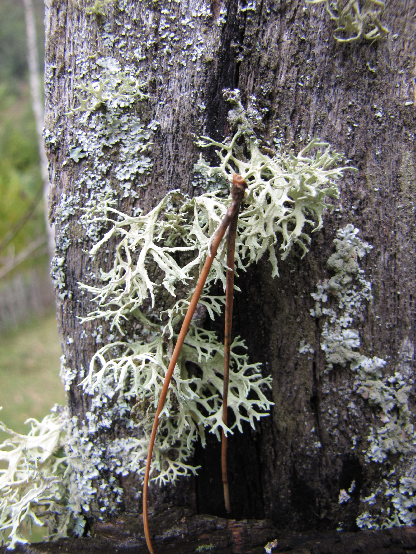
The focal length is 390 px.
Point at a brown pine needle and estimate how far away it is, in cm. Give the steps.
Location: (226, 348)
Edges: (226, 509), (234, 174)
Size in the image = sqrt((234 - 226)^2 + (509 - 174)^2) = 335 px
True size ≈ 7.5 cm
Depth = focal length * true size / size in the image = 390 * 7.5 / 335 = 8.7 cm
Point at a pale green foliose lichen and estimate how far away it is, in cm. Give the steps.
Location: (191, 236)
Edges: (130, 466), (260, 153)
Size in the image = sqrt((260 - 130)^2 + (466 - 153)^2) = 339 px
True size ≈ 8.5 cm
Depth = focal length * true size / size in the image = 390 * 8.5 / 339 = 9.8 cm
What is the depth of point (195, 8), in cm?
9.7
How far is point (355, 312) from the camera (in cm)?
10.5
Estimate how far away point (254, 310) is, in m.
0.109
